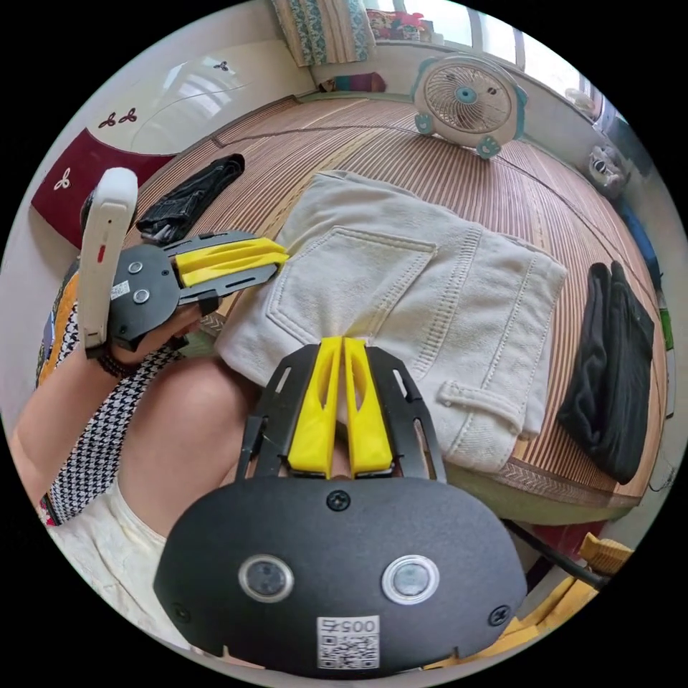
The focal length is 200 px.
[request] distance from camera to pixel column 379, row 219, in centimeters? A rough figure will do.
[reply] Approx. 23 cm.
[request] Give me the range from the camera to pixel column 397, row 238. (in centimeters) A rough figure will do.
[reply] Approx. 21 cm.
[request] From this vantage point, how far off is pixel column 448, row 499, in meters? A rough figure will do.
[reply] Approx. 0.04 m.
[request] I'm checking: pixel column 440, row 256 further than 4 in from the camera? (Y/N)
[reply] Y.
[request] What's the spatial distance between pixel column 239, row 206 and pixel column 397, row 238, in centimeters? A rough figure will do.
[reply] Approx. 39 cm.
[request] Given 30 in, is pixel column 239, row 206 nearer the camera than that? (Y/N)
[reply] Y.
